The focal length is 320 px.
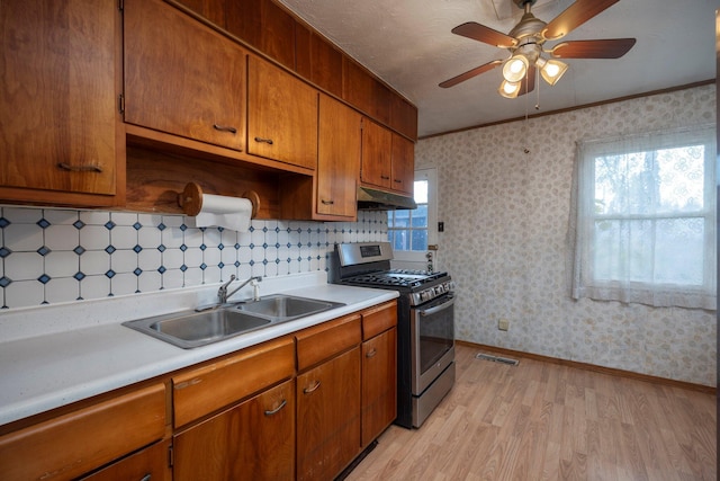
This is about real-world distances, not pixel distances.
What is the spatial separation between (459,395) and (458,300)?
4.12ft

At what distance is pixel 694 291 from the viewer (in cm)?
242

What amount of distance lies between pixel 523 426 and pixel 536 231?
1757 mm

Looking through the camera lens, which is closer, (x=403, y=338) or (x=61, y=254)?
(x=61, y=254)

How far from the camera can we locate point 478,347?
3404 mm

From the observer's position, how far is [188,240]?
1.57m

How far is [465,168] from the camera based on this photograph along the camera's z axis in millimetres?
3467

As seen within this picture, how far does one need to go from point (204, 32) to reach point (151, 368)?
1261 mm

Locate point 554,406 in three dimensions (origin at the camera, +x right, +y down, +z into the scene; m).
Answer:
(1.41, 1.20, 2.30)

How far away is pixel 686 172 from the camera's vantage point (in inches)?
95.9

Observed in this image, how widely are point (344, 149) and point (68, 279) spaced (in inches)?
59.3

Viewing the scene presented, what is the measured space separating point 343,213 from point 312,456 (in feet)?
4.31

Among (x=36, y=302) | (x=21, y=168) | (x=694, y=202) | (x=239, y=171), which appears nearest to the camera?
(x=21, y=168)

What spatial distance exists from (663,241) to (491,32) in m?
2.32

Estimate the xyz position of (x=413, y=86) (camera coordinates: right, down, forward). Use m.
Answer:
(0.42, -1.20, 2.47)

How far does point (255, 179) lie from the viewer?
188 centimetres

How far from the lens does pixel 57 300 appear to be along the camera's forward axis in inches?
46.6

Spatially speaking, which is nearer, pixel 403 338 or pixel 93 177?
pixel 93 177

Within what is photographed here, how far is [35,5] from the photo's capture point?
862mm

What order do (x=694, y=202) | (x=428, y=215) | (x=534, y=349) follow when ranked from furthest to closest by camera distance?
(x=428, y=215) > (x=534, y=349) > (x=694, y=202)

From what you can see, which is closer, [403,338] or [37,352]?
[37,352]

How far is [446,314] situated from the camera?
2.36 metres

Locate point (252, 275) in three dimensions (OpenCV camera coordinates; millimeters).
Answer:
(-626, 203, 1851)
